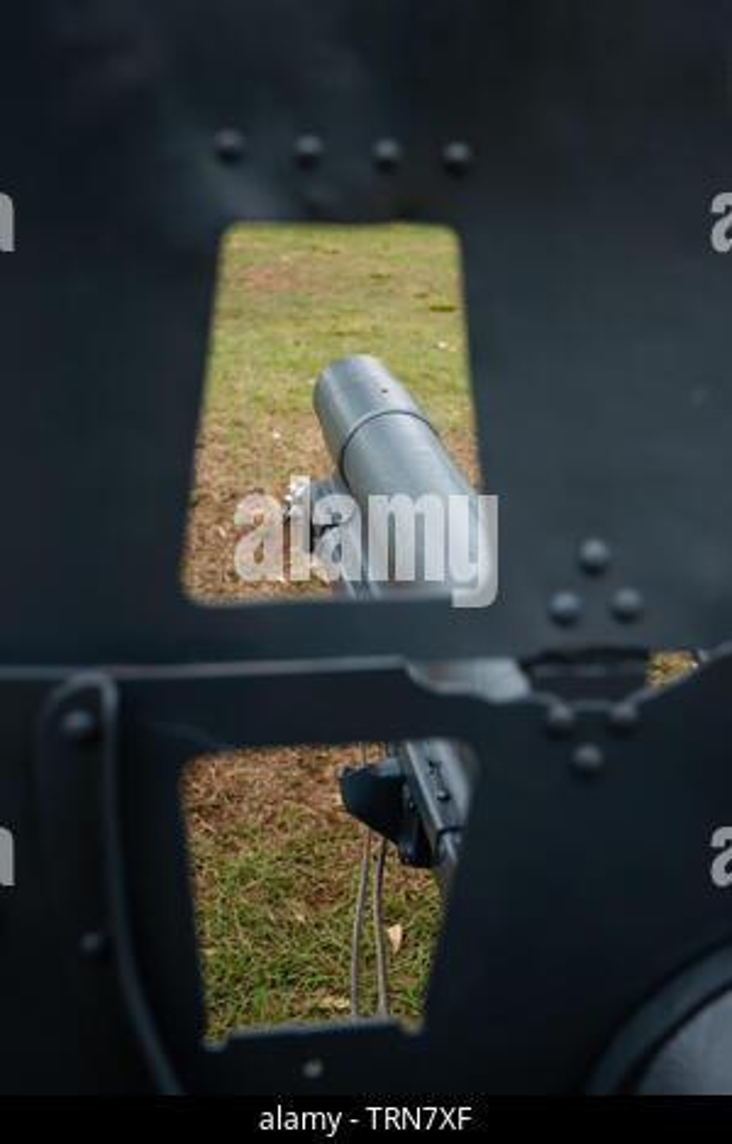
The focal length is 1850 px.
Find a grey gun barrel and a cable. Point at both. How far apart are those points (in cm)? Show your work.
Grey gun barrel: pixel (413, 474), depth ≈ 185.9 cm
Cable: pixel (376, 920), depth ≈ 180.5 cm
Difference in the image plane ≈ 44.1 cm
Depth difference = 185.9 - 180.5 = 5.4 cm
Distance = √(difference in the image plane² + depth difference²) = √(44.1² + 5.4²) = 44.4 cm
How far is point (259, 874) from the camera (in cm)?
208.0
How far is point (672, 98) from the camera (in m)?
1.224
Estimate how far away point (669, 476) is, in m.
1.271
